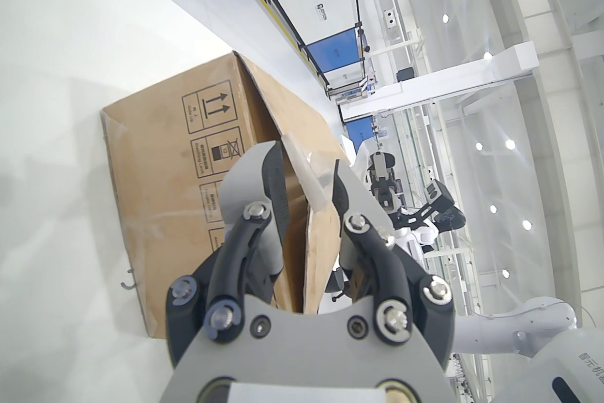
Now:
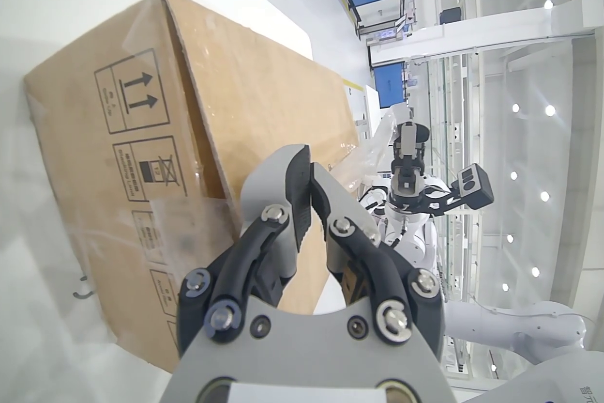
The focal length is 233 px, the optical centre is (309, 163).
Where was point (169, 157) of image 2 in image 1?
[235, 139]
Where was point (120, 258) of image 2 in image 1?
[180, 231]
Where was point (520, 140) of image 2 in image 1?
[490, 174]
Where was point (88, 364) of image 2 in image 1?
[127, 357]
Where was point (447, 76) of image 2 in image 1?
[412, 125]
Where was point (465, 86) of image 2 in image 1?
[429, 132]
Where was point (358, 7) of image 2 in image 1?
[325, 74]
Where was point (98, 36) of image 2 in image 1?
[187, 76]
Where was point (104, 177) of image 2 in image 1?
[178, 166]
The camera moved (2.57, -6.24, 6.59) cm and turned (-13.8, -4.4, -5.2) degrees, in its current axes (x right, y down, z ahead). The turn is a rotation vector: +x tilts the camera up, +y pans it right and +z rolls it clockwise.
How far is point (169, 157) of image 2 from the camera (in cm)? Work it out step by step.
In image 1: (235, 139)
Lens distortion: small
Without the rotation = (235, 139) rotated by (13.8, 4.4, 5.2) degrees = (256, 75)
Shift in x = 256 - 169 = 87 px
Pixels from centre = 256 - 309 = -53 px
Depth = (focal length · move right - pixels from centre · move ahead) / shift = (233 · 2.57 - (-53) · 6.59) / 87 = (598.81 - (-349.27)) / 87 = 948.08 / 87 = 10.9 cm
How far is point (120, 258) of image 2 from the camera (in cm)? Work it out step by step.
In image 1: (180, 231)
Lens distortion: too large to triangulate
Estimated depth ≈ 14.5 cm
